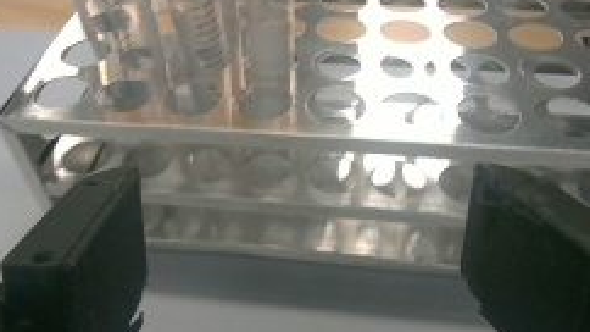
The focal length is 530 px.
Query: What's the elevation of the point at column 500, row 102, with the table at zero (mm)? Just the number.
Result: 73
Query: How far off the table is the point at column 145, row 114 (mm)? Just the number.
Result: 73
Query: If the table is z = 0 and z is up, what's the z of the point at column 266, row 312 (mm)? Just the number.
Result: 0
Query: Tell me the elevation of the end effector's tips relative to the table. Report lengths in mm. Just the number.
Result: 88
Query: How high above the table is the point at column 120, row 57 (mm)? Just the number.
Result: 77
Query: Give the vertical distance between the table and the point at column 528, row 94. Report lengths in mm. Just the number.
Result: 73
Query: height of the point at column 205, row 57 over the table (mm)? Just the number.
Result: 78
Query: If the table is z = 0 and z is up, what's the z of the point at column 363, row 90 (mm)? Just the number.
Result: 74
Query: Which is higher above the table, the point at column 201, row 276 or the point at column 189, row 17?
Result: point at column 189, row 17
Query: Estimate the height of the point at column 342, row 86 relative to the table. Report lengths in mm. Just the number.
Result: 73
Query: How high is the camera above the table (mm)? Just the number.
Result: 177
